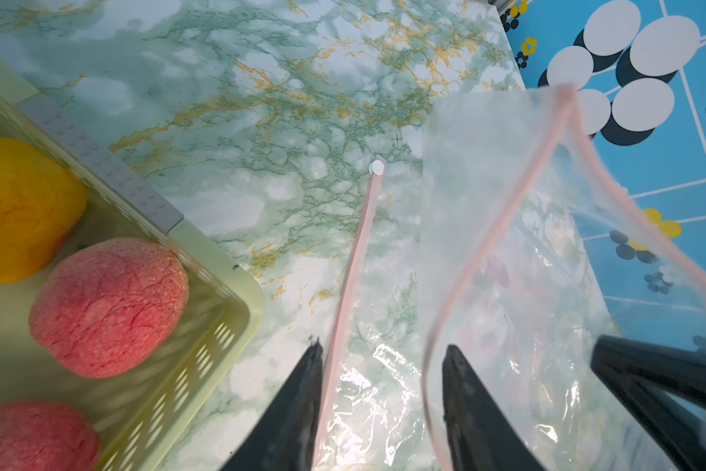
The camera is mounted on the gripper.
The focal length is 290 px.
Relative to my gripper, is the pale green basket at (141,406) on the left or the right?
Left
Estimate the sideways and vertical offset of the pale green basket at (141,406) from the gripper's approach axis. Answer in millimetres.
150 millimetres left, 108 millimetres down
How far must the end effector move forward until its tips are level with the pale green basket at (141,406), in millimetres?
48 millimetres
